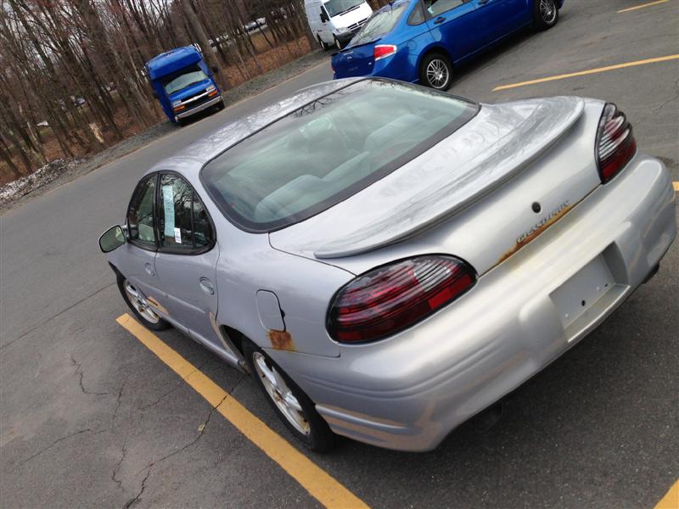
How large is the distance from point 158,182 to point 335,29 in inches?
752

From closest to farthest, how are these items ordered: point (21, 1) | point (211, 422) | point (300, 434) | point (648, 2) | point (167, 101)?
point (300, 434)
point (211, 422)
point (648, 2)
point (167, 101)
point (21, 1)

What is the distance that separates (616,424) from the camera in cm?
260

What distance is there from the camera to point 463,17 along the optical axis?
382 inches

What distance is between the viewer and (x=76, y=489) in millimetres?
3561

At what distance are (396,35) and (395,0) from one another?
179cm

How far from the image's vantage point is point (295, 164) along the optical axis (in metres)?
3.20

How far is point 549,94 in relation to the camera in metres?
7.35

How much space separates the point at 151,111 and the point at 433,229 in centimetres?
2698

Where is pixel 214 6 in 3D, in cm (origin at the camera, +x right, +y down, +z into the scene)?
(-734, -1456, 3538)

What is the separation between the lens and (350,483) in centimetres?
285

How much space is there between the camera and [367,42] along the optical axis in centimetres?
959

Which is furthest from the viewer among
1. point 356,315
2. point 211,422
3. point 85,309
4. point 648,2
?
point 648,2

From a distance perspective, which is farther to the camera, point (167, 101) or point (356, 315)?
point (167, 101)

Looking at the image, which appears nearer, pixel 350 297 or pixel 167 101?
pixel 350 297

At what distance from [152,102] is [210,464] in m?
27.2

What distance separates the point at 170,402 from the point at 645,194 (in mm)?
3174

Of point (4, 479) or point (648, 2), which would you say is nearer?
point (4, 479)

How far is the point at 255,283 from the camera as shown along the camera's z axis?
8.86 feet

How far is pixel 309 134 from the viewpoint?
3410mm

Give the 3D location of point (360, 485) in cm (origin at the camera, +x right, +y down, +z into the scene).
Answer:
(10, 108, 282)

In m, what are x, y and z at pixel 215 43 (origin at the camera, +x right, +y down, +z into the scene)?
(-7.13, -12.10, 34.59)

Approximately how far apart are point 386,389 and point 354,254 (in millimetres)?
515
